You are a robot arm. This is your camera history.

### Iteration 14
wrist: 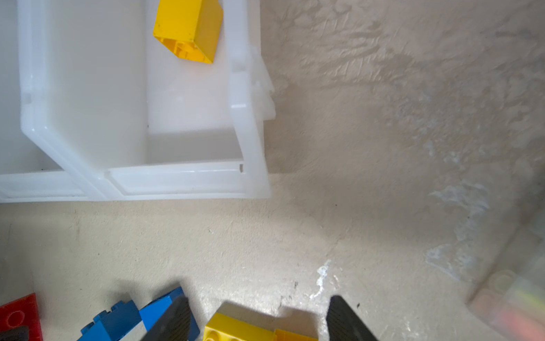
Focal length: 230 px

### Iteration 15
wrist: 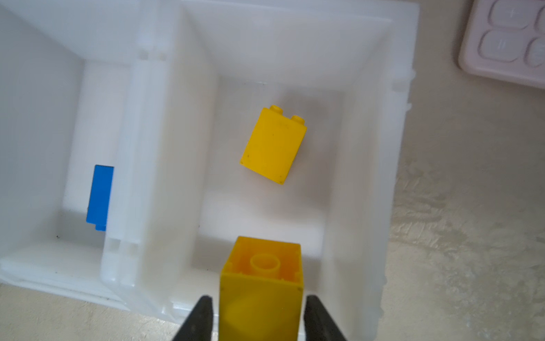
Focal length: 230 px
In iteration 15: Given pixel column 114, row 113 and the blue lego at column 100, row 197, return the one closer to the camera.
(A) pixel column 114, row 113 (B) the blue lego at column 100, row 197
B
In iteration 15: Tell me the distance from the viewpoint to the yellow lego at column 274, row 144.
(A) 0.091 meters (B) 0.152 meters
B
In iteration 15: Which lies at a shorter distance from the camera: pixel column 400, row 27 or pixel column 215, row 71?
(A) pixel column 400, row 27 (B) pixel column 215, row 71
A
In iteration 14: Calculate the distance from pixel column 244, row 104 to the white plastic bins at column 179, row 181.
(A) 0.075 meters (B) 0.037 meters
A
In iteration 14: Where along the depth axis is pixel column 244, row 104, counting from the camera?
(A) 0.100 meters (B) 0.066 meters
A
